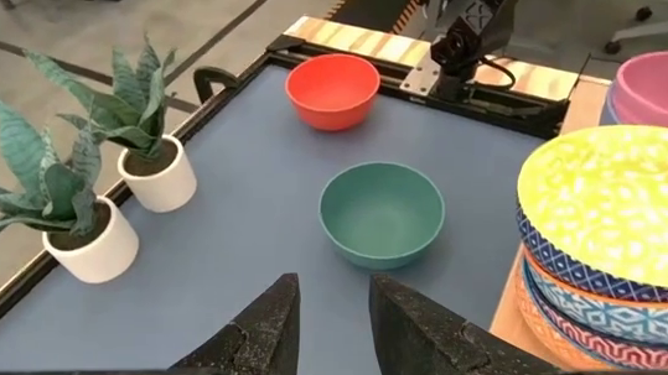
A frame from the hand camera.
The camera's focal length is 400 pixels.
1. how far to strafe and how far to raise or lower to aim at the pink bowl at <653, 77>
A) left 0.30 m / up 0.06 m
B) left 0.30 m / down 0.06 m
C) right 0.30 m / down 0.06 m
D) right 0.30 m / up 0.06 m
D)
2. How far past the fingertips, in the pointing direction, is the pink bowl at <653, 77>?
A) 0.68 m
B) 0.44 m
C) 0.18 m
D) 0.28 m
D)
3. wrist camera: gripper needs up or down to point at the blue-rimmed bowl at <638, 322>?
A) down
B) up
A)
4. How far to the left or right of where the gripper is pointing is the blue-rimmed bowl at <638, 322>?
A) left 0.16 m
B) right 0.16 m
B)
5. Along the gripper's pointing direction, would the blue-rimmed bowl at <638, 322> lie beyond a 0.058 m advance?
A) Yes
B) No
A)
